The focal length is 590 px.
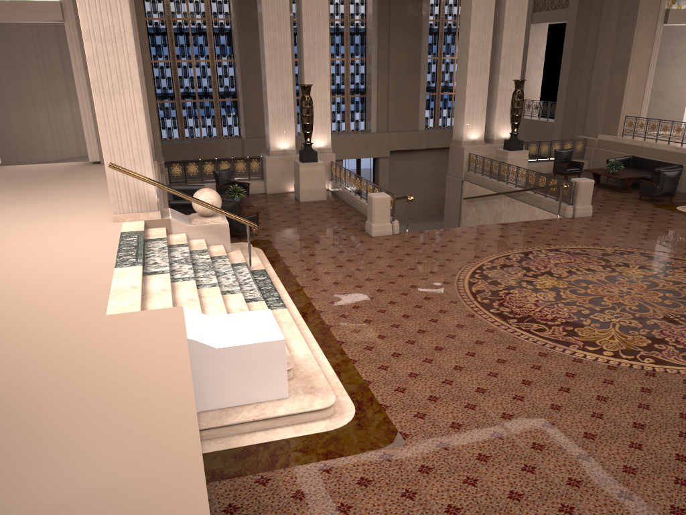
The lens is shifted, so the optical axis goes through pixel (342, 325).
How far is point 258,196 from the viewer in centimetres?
1596

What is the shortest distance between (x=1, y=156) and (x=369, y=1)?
14384 mm

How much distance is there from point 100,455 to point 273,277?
6.27 m

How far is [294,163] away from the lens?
15.4m

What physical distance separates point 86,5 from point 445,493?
26.7 ft

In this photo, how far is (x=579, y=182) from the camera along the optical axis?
43.2 ft

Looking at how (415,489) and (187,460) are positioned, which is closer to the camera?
(187,460)

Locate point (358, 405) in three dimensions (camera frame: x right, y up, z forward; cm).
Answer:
(16, -84, 620)

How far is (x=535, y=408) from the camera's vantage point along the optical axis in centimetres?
611

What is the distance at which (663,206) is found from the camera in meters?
14.3

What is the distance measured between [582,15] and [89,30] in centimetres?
1651

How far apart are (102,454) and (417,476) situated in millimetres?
2598

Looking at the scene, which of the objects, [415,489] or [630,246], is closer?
[415,489]

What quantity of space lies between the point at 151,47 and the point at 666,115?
19.6m

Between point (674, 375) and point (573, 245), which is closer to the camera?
point (674, 375)

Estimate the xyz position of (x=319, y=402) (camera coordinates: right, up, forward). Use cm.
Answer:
(-23, -78, 597)

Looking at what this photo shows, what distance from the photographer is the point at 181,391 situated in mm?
4589

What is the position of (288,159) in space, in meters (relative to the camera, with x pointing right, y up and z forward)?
(-1.48, 4.49, 16.04)

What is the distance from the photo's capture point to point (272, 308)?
8.26 meters

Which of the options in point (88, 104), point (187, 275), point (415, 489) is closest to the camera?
point (415, 489)

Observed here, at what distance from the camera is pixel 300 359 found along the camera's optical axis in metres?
6.84

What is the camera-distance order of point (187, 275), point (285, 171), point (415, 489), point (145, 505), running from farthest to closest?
1. point (285, 171)
2. point (187, 275)
3. point (415, 489)
4. point (145, 505)

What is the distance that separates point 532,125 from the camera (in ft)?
73.3
